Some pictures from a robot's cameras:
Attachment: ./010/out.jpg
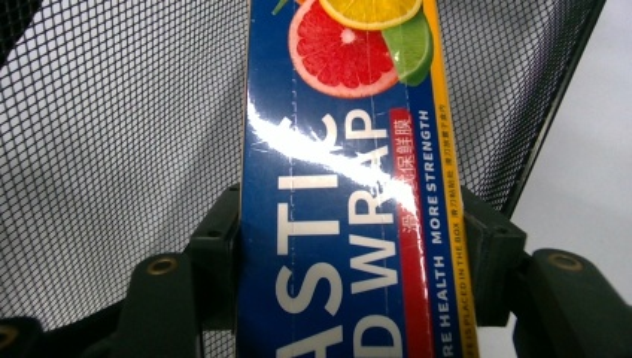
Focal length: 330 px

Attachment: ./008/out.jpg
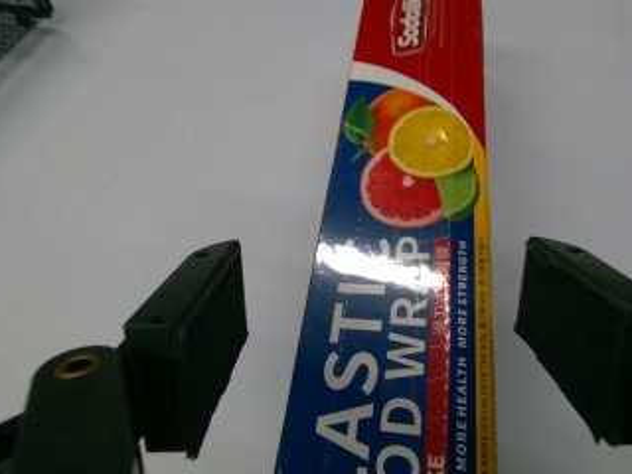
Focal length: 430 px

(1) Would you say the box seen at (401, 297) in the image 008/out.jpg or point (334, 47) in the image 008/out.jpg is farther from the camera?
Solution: point (334, 47) in the image 008/out.jpg
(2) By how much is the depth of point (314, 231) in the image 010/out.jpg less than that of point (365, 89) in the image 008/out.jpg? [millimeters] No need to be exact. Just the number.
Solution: 85
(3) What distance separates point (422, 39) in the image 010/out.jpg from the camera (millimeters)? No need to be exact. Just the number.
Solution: 82
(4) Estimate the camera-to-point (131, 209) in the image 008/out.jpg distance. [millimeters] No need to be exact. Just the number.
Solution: 224
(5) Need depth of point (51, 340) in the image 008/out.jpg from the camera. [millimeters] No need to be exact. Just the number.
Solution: 195
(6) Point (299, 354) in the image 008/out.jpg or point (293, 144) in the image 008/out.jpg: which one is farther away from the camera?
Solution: point (293, 144) in the image 008/out.jpg
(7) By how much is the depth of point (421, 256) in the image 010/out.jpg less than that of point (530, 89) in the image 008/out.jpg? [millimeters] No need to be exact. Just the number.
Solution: 153
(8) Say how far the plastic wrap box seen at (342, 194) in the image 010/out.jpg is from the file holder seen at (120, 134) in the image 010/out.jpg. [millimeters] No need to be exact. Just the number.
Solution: 216
